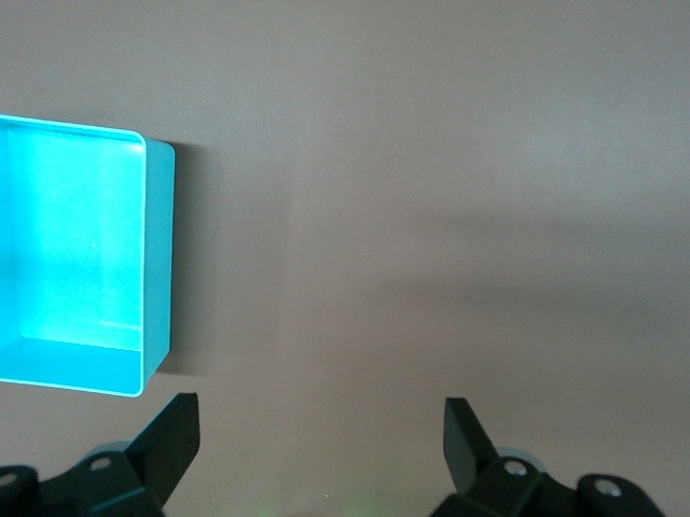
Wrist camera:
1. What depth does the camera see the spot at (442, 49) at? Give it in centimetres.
The spot at (442, 49) sits about 51.7 cm away.
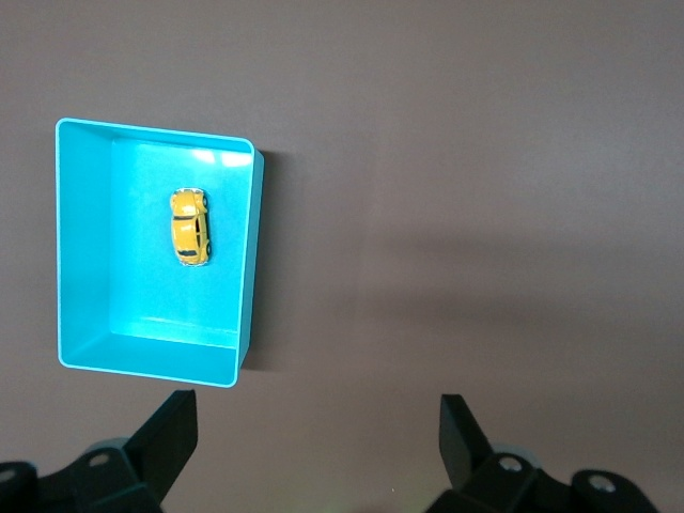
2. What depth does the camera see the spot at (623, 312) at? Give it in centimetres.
The spot at (623, 312) sits about 61.5 cm away.
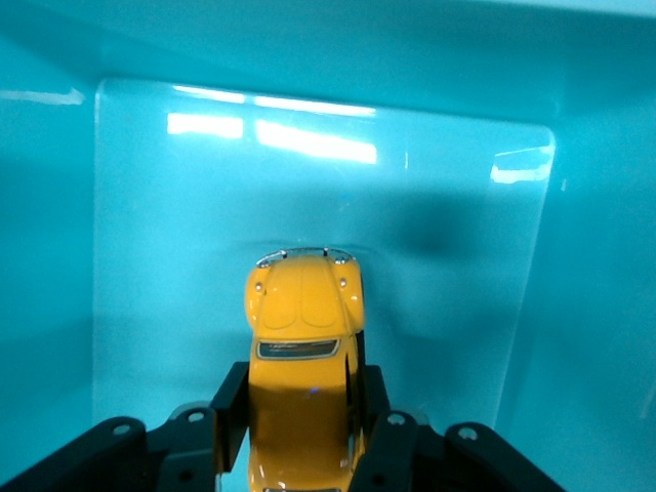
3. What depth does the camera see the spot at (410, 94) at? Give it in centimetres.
The spot at (410, 94) sits about 16.5 cm away.
